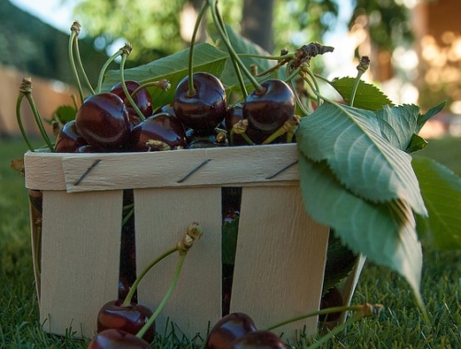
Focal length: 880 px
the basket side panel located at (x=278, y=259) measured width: 4 cm
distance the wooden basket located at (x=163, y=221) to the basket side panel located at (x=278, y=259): 6 cm
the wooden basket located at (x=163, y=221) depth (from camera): 40 cm
